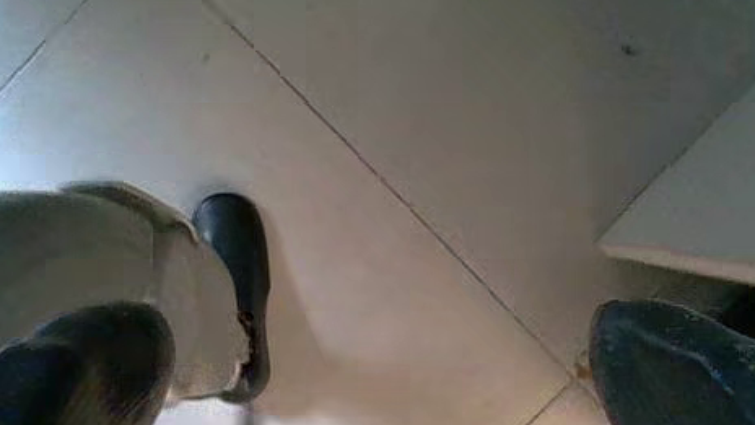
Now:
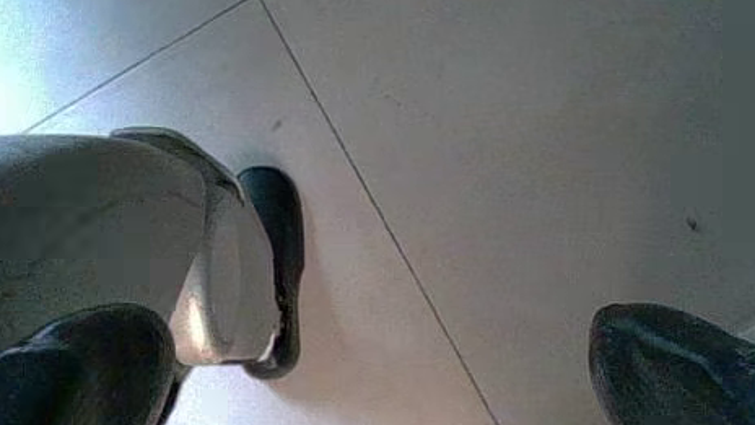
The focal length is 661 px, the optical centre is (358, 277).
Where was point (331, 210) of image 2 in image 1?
[278, 133]
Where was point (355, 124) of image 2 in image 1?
[278, 41]
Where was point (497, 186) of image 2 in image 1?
[431, 64]
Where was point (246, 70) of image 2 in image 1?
[158, 17]
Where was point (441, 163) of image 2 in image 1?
[372, 57]
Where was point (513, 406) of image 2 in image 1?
[507, 276]
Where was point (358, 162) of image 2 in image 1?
[292, 77]
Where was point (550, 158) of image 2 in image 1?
[475, 23]
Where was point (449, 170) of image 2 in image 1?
[381, 61]
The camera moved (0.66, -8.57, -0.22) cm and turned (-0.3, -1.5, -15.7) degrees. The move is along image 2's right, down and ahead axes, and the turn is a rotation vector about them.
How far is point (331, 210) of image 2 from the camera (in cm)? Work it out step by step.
Same point in image 1: (278, 133)
Lens distortion: small
Corrected for the turn = (278, 133) rotated by (0.3, 1.5, 15.7) degrees = (338, 116)
Shift in y = 116 - 210 = -94 px
Pixels from centre = 116 - 277 = -161 px
Depth = (focal length * move down - pixels from centre * move ahead) / shift = (661 * (-8.57) - (-161) * (-0.22)) / (-94) = (-5664.77 - 35.42) / (-94) = -5700.19 / (-94) = 60.6 cm
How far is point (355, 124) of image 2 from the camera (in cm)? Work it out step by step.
Same point in image 1: (278, 41)
Lens distortion: small
Corrected for the turn = (278, 41) rotated by (0.3, 1.5, 15.7) degrees = (362, 27)
Shift in y = 27 - 124 = -97 px
Pixels from centre = 27 - 277 = -250 px
Depth = (focal length * move down - pixels from centre * move ahead) / shift = (661 * (-8.57) - (-250) * (-0.22)) / (-97) = (-5664.77 - 55) / (-97) = -5719.77 / (-97) = 59.0 cm
